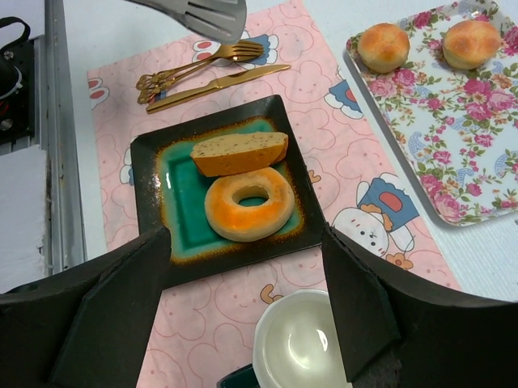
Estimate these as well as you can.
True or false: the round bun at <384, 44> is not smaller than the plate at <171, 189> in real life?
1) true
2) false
2
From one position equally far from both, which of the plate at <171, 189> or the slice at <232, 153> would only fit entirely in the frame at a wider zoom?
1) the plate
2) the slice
1
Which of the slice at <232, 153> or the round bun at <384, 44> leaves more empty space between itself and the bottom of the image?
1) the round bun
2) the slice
1
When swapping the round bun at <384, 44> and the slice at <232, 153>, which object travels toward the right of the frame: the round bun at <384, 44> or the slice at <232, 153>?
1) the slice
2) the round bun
1
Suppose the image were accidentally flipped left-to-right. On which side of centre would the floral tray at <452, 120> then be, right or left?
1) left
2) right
1
